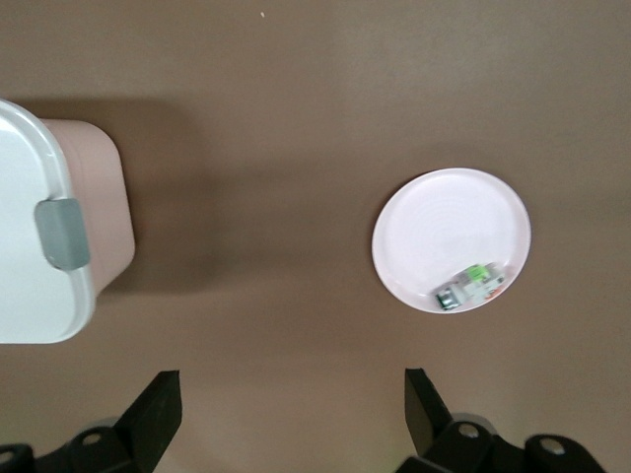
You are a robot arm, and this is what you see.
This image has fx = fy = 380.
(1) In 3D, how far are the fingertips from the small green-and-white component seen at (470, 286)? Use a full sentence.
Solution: The straight-line distance between the gripper tips and the small green-and-white component seen at (470, 286) is 13.7 inches.
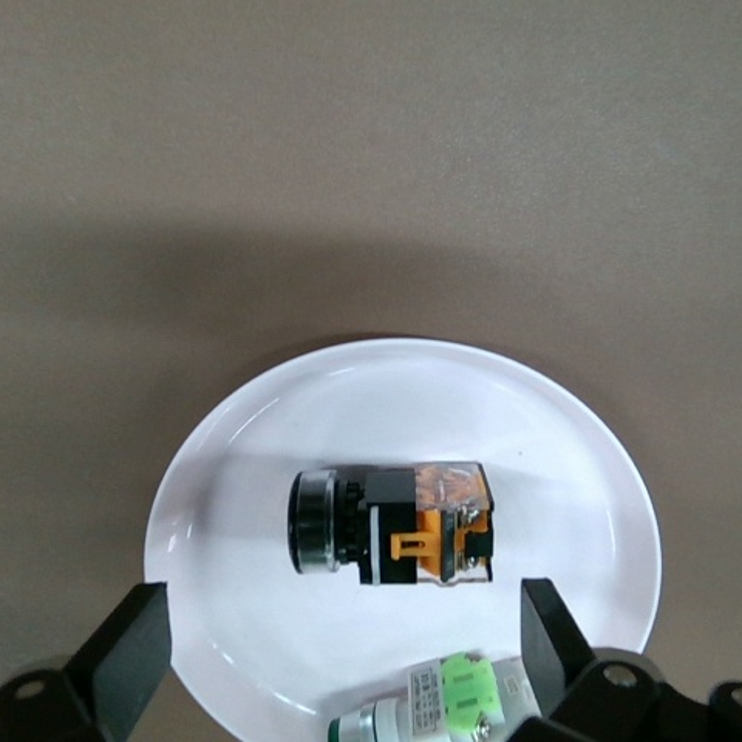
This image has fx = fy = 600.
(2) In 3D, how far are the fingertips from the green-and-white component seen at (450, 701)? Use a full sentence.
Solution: The straight-line distance between the gripper tips and the green-and-white component seen at (450, 701) is 3.6 inches.
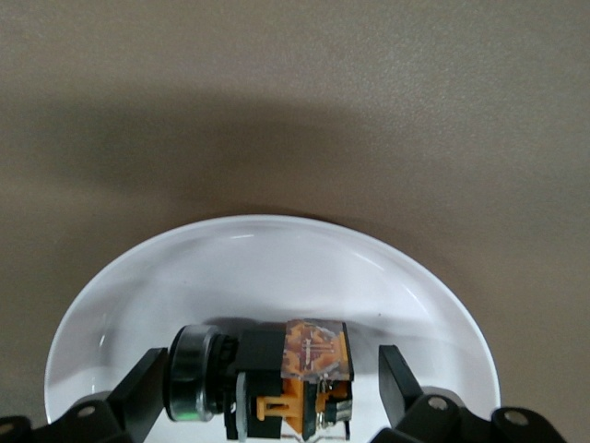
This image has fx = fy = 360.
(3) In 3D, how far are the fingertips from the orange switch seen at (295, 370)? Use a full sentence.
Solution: The straight-line distance between the gripper tips and the orange switch seen at (295, 370) is 1.9 inches.
